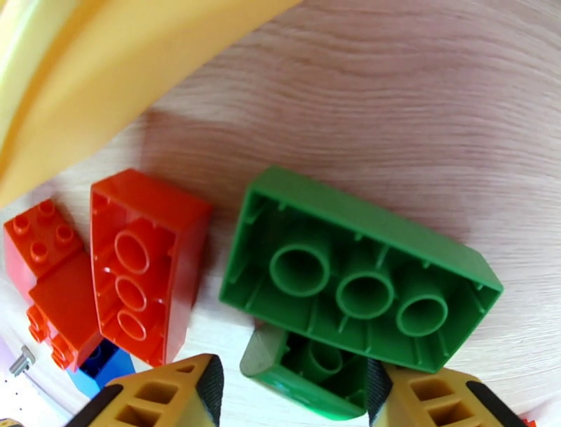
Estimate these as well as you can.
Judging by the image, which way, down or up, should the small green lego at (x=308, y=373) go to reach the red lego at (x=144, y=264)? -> up
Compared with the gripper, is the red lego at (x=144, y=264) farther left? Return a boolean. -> True
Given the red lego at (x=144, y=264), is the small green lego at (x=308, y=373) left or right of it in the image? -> right
